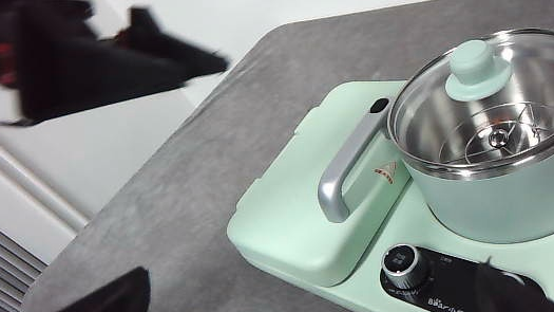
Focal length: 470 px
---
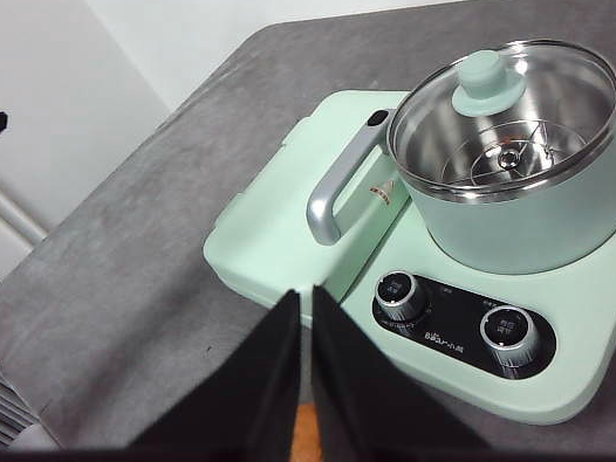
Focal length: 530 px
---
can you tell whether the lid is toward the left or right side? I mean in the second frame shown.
Right
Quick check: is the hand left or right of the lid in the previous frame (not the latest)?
Left
